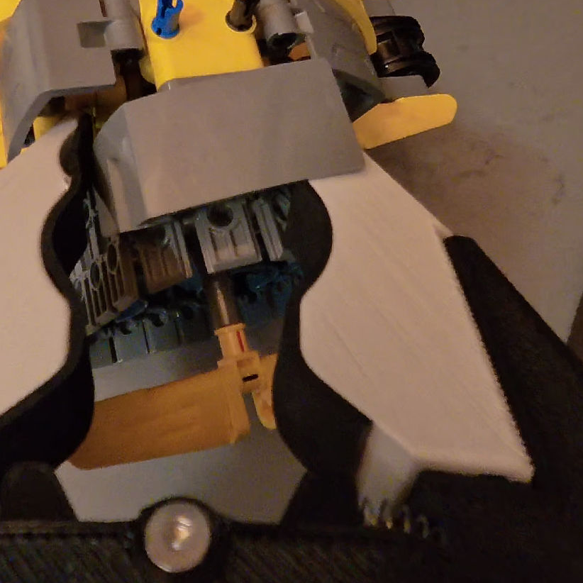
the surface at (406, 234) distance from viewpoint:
10 centimeters
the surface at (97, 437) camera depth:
11 centimeters
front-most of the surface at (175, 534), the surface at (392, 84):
the surface at (175, 534)
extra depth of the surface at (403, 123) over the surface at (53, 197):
9 centimeters
